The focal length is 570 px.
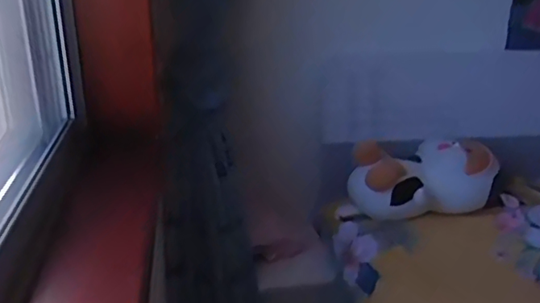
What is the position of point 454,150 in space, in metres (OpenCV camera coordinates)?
(0.479, -0.003, 1.488)

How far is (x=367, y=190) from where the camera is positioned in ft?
5.07

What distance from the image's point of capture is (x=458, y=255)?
1448mm

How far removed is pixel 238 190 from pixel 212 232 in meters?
0.15

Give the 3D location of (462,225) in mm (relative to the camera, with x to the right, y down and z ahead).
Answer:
(491, 188, 1461)

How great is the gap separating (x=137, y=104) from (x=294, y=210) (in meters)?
0.78

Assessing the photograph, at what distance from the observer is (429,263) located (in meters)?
1.46

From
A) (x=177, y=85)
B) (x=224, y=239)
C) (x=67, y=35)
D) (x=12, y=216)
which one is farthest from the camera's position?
(x=224, y=239)

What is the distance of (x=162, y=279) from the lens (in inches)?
55.80

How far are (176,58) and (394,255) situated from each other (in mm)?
740

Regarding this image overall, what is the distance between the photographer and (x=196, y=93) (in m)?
1.38

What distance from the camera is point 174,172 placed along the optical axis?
1.29 meters

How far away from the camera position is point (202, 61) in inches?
54.12

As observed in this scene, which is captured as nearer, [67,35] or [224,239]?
[67,35]

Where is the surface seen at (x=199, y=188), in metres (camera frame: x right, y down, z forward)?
(-0.166, 0.088, 1.351)

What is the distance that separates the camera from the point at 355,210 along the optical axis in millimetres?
1568

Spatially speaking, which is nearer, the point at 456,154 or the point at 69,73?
the point at 69,73

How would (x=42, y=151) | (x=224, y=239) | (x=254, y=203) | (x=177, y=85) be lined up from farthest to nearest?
(x=254, y=203), (x=224, y=239), (x=177, y=85), (x=42, y=151)

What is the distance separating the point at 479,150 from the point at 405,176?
0.20 m

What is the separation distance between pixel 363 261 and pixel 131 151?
0.69 m

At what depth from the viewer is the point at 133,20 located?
1060 millimetres

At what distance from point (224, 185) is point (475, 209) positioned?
2.343 ft

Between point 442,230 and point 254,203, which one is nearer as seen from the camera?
point 442,230
